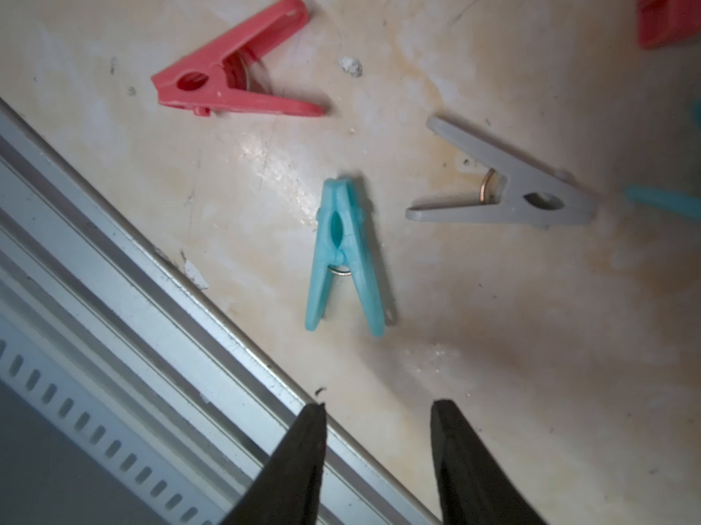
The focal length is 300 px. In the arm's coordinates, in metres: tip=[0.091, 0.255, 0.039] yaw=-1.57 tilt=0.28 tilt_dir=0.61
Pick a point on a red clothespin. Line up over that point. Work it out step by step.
Red clothespin: pixel (671, 20)
Going straight down, the gripper lands at: (389, 367)
Offset right in the image ≈ 0.072 m
Offset up in the image ≈ 0.110 m
Image right, in the arm's axes = (cos(yaw), sin(yaw)) = (cos(-1.57), sin(-1.57)) = (0.001, -1.000)
Image up, in the arm's axes = (-sin(yaw), cos(yaw)) = (1.000, 0.001)
Move = offset right × image right + offset up × image up = 0.072 × (0.001, -1.000) + 0.110 × (1.000, 0.001) = (0.110, -0.072) m
Target = tip + move = (0.091, 0.255) + (0.110, -0.072) = (0.201, 0.183) m
Distance to move = √(0.110² + (-0.072)²) = 0.131 m
Lined up already (within 0.02 m)? 0.131 ≥ 0.02, so no
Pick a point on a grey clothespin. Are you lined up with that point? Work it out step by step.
Grey clothespin: pixel (540, 201)
Going straight down, the gripper lands at: (389, 367)
Offset right in the image ≈ 0.050 m
Offset up in the image ≈ 0.066 m
Image right, in the arm's axes = (cos(yaw), sin(yaw)) = (cos(-1.57), sin(-1.57)) = (0.001, -1.000)
Image up, in the arm's axes = (-sin(yaw), cos(yaw)) = (1.000, 0.001)
Move = offset right × image right + offset up × image up = 0.050 × (0.001, -1.000) + 0.066 × (1.000, 0.001) = (0.066, -0.050) m
Target = tip + move = (0.091, 0.255) + (0.066, -0.050) = (0.157, 0.205) m
Distance to move = √(0.066² + (-0.050)²) = 0.083 m
Lined up (within 0.02 m)? 0.083 ≥ 0.02, so no
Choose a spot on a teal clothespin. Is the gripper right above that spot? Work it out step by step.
Teal clothespin: pixel (341, 248)
Going straight down, the gripper lands at: (389, 367)
Offset right in the image ≈ -0.017 m
Offset up in the image ≈ 0.050 m
Image right, in the arm's axes = (cos(yaw), sin(yaw)) = (cos(-1.57), sin(-1.57)) = (0.001, -1.000)
Image up, in the arm's axes = (-sin(yaw), cos(yaw)) = (1.000, 0.001)
Move = offset right × image right + offset up × image up = -0.017 × (0.001, -1.000) + 0.050 × (1.000, 0.001) = (0.050, 0.017) m
Target = tip + move = (0.091, 0.255) + (0.050, 0.017) = (0.141, 0.272) m
Distance to move = √(0.050² + 0.017²) = 0.053 m
Lined up (within 0.02 m)? 0.053 ≥ 0.02, so no
